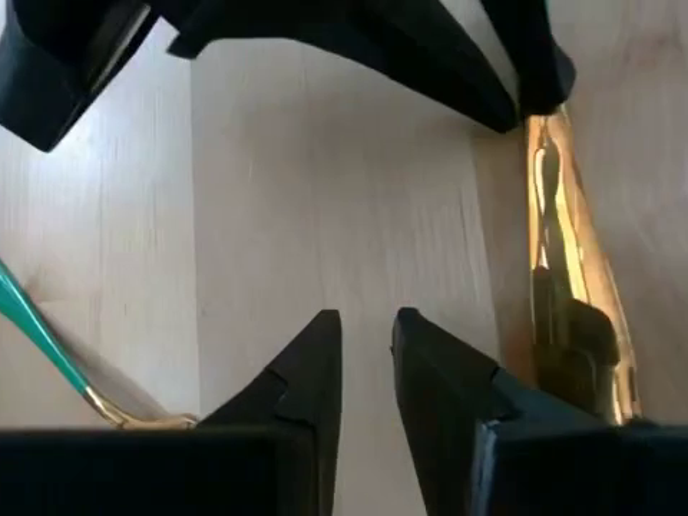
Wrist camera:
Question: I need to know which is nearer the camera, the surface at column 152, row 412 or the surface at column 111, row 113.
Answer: surface at column 152, row 412

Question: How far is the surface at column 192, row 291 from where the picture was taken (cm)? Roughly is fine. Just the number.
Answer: 15

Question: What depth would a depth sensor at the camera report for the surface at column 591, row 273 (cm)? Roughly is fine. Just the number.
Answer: 11

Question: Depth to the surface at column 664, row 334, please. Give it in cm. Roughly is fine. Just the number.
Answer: 10

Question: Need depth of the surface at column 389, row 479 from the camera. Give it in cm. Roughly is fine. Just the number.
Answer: 12

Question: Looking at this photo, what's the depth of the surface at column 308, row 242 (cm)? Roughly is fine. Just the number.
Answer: 14

